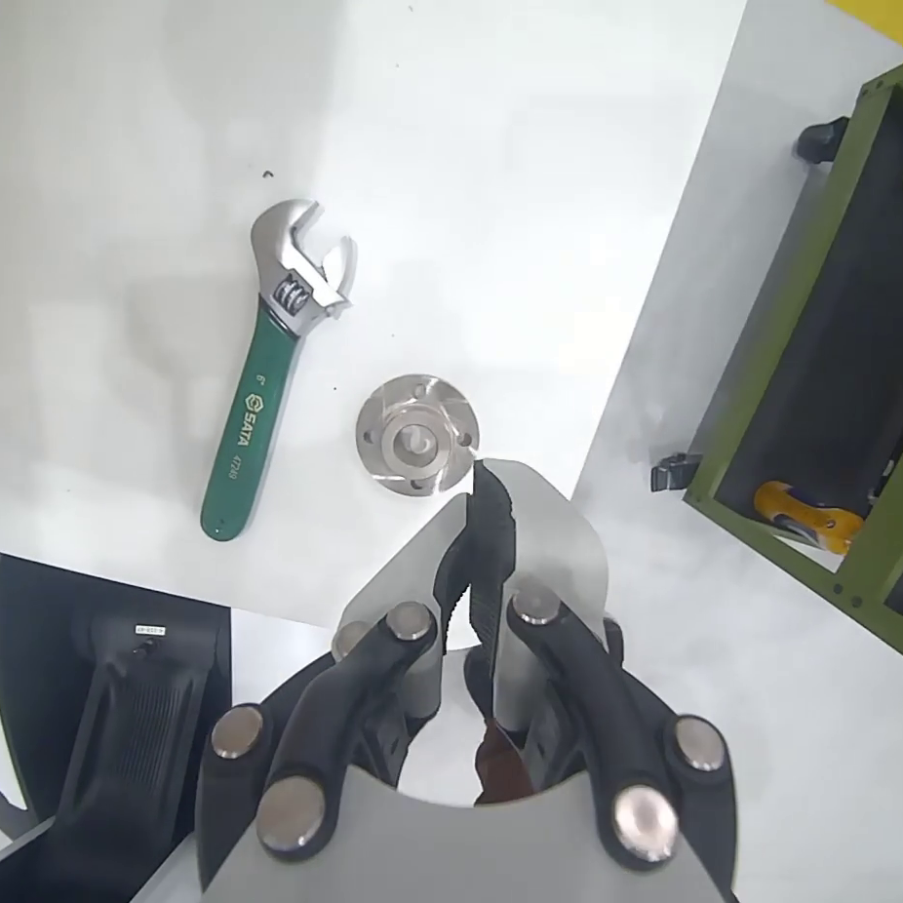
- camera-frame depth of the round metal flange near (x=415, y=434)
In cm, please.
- 21.7 cm.
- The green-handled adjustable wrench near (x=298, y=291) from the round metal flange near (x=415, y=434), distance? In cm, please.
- 7.6 cm.
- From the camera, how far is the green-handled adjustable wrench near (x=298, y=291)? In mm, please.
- 186 mm.
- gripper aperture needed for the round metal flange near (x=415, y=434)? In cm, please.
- 5.6 cm.
